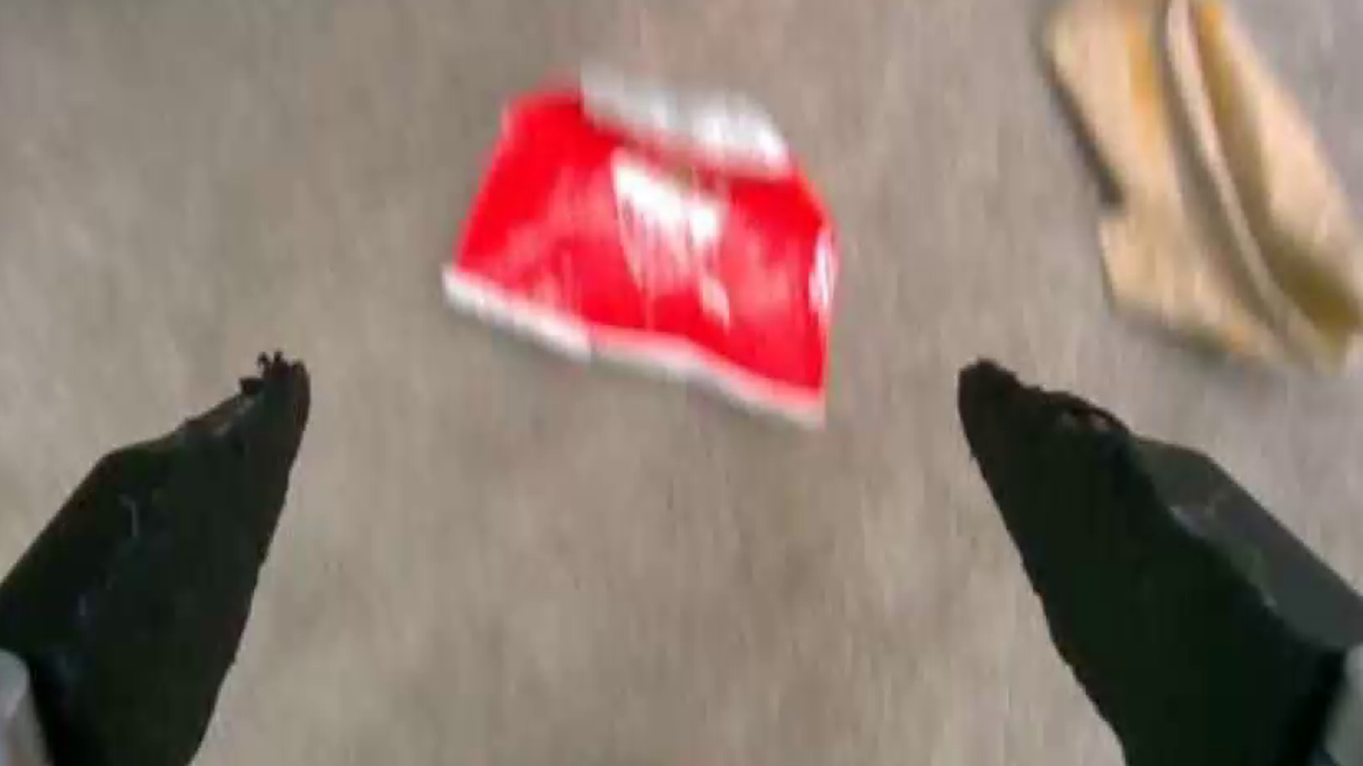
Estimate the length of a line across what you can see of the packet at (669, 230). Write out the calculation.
Real size ≈ 15.4 cm
Opposite edges: (482, 174), (838, 281)
Size in pixels = sqrt((838 - 482)^2 + (281 - 174)^2) = 372 px
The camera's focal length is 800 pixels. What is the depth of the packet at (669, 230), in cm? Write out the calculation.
Distance from the camera = focal length * real size / size in pixels = 800 * 15.4 / 372 = 33.1 cm
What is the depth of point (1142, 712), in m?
0.089
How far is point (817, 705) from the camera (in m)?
0.321
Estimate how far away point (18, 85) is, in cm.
34.2
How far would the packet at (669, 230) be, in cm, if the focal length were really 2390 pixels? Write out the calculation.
Distance from the camera = focal length * real size / size in pixels = 2390 * 15.4 / 372 = 98.9 cm
